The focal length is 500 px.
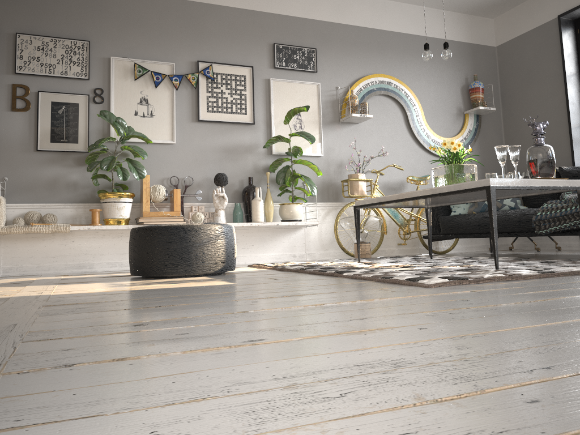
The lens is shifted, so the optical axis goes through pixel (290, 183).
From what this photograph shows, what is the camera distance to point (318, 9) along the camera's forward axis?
18.2 ft

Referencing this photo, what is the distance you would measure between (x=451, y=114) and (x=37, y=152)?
14.9 ft

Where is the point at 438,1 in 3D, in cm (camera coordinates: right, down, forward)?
(178, -218, 601)

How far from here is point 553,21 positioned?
18.8 feet

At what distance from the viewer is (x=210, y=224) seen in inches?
130

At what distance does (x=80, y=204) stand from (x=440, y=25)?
15.3 feet

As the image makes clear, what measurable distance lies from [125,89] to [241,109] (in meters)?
1.12

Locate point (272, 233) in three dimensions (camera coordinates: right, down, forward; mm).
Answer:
(-179, 501, 5038)

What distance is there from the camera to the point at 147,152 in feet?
15.3

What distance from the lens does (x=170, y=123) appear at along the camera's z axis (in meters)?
4.76

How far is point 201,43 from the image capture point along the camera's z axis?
499 cm

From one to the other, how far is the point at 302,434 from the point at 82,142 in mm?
4351

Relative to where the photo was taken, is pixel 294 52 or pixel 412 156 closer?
pixel 294 52

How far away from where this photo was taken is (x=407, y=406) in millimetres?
639

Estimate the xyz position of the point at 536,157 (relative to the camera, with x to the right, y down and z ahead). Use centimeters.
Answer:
(148, -15, 300)

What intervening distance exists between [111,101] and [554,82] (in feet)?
15.7

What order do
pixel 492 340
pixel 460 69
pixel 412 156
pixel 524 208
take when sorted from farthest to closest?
pixel 460 69 → pixel 412 156 → pixel 524 208 → pixel 492 340

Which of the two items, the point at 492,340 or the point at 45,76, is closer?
the point at 492,340

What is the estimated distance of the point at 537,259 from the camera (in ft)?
11.7

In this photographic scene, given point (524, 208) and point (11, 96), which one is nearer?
point (11, 96)

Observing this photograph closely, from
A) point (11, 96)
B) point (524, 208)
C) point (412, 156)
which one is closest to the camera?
point (11, 96)

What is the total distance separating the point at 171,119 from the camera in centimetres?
476

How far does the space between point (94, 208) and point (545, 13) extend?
17.6 feet
